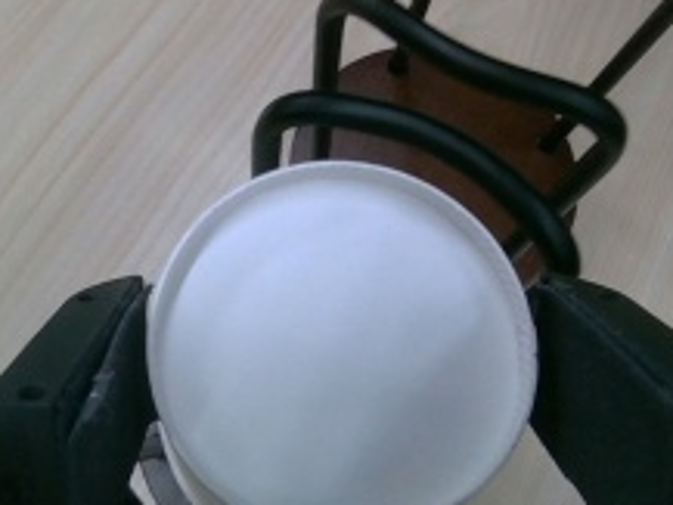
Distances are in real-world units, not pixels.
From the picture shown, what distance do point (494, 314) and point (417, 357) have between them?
0.038 ft

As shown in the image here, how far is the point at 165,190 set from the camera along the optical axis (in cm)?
25.1

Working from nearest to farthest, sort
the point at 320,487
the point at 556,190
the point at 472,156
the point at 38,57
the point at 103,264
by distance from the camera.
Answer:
the point at 320,487, the point at 472,156, the point at 556,190, the point at 103,264, the point at 38,57

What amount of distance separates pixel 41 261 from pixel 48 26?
4.00 inches

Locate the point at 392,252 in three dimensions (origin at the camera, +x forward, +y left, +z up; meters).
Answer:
(0.087, -0.007, 0.000)

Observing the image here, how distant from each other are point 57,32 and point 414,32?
194 millimetres

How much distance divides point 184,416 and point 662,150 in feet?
0.836

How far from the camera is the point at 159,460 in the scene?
20.8cm

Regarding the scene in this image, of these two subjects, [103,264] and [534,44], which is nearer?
[103,264]

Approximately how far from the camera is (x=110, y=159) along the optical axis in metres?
0.253

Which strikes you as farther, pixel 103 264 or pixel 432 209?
pixel 103 264

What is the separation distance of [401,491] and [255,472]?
17mm

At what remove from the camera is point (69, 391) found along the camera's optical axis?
0.223ft

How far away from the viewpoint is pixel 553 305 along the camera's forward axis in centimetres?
9.3

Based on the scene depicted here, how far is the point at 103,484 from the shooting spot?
0.238ft

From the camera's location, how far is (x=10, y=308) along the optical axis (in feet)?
0.755

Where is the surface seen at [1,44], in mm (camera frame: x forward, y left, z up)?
(264, 136, 84)

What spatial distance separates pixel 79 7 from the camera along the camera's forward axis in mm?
273

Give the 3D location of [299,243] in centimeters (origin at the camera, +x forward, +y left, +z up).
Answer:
(8.6, 0.5, 0.1)

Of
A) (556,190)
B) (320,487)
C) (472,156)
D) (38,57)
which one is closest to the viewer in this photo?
(320,487)

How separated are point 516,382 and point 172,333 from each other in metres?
0.043

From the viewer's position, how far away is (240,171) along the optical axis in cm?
25.7
